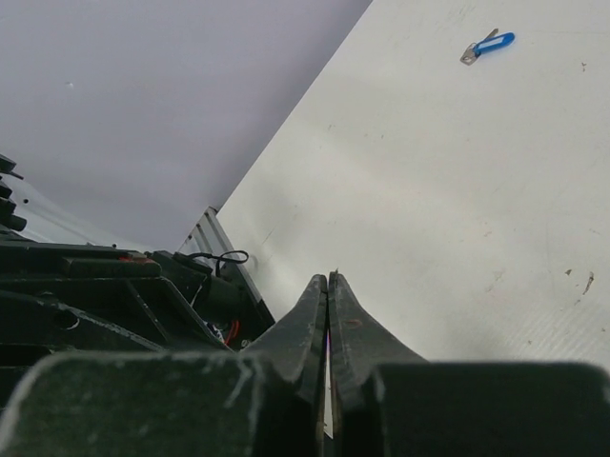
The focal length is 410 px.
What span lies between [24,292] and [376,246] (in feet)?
1.101

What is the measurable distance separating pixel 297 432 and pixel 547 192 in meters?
0.348

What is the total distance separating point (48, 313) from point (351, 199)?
395mm

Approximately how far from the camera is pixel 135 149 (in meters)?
0.756

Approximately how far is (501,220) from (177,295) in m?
0.274

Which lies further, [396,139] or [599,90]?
[396,139]

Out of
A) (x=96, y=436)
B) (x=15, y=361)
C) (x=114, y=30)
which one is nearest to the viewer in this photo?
(x=96, y=436)

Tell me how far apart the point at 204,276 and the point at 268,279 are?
0.086 meters

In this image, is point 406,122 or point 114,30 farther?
point 114,30

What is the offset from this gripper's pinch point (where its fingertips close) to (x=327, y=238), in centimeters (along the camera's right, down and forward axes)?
(2.0, -0.6, 37.3)

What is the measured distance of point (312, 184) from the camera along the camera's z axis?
0.605 meters

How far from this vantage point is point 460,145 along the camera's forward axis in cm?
42.7

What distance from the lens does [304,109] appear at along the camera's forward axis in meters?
0.737

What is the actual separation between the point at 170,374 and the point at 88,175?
806 mm

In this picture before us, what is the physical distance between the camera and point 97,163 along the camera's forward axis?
2.432 feet

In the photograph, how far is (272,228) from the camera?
2.070 feet

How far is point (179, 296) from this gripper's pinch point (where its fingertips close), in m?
0.111

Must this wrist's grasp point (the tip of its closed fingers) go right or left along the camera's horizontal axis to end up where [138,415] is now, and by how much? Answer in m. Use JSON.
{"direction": "left", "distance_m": 0.021}

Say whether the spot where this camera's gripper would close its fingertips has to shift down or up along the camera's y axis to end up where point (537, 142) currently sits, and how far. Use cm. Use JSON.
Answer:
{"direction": "up", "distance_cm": 9.8}

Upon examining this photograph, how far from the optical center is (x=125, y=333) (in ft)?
0.612

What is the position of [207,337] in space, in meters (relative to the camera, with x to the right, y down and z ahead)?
(-0.049, 0.055, 0.211)

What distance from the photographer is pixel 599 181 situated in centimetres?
30.1

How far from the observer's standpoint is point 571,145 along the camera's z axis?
33.2 centimetres

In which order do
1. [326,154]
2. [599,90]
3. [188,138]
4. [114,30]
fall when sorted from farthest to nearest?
[188,138] > [114,30] > [326,154] > [599,90]

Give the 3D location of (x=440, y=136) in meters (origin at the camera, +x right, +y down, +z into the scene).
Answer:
(0.154, -0.104, 0.456)

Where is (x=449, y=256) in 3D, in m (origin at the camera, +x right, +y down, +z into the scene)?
(0.135, 0.026, 0.374)

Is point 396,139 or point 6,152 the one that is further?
point 6,152
